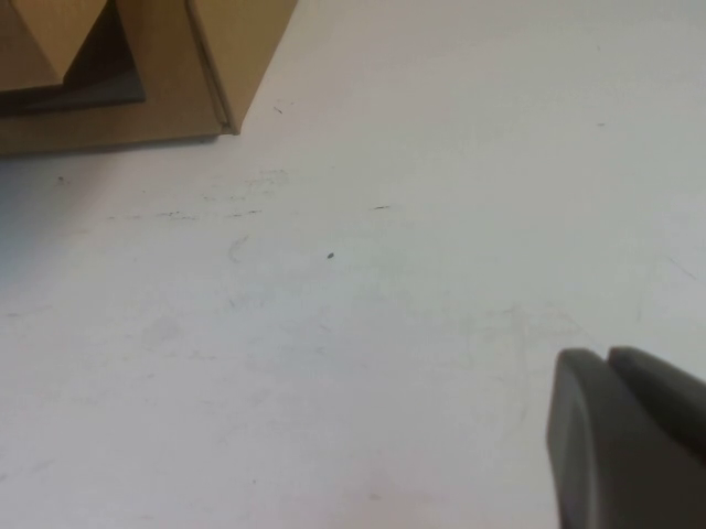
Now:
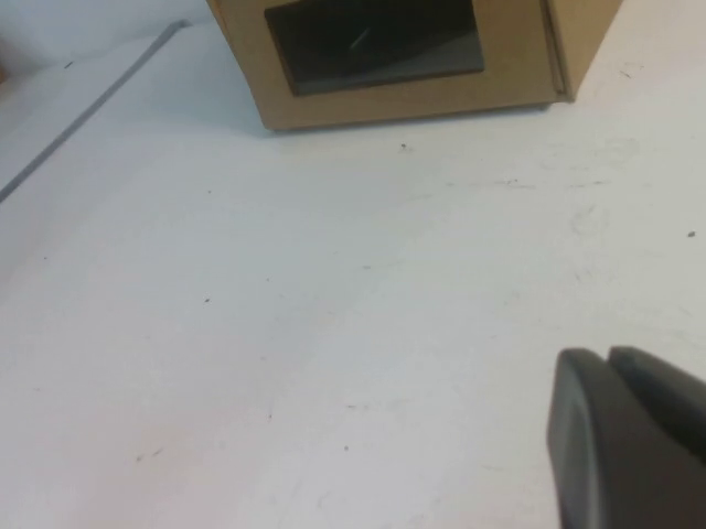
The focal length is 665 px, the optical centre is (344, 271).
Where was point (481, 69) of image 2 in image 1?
[142, 100]
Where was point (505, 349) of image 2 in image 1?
[159, 387]
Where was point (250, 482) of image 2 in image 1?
out of view
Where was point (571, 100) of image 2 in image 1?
[236, 133]
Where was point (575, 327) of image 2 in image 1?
[228, 355]
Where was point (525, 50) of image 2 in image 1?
[182, 82]
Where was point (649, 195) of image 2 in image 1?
[298, 222]
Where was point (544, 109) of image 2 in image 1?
[211, 141]
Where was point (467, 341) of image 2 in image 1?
[119, 382]
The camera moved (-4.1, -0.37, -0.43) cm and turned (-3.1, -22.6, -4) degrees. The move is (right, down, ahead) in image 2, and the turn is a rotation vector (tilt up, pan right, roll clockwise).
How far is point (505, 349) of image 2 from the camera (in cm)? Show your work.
In image 1: (159, 387)
Lens distortion: small
Corrected for the turn = (159, 387) rotated by (3.1, 22.6, 4) degrees = (420, 343)
Parallax in x = 420 - 505 = -85 px
Pixels from centre = 420 - 344 = 76 px
Depth = (focal length · move right - pixels from centre · move ahead) / parallax = (665 · (-4.1) - 76 · (-0.43)) / (-85) = (-2726.5 - (-32.68)) / (-85) = -2693.82 / (-85) = 31.7 cm
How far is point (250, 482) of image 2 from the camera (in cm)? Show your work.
In image 1: out of view, so can't triangulate
Depth ≈ 32.2 cm
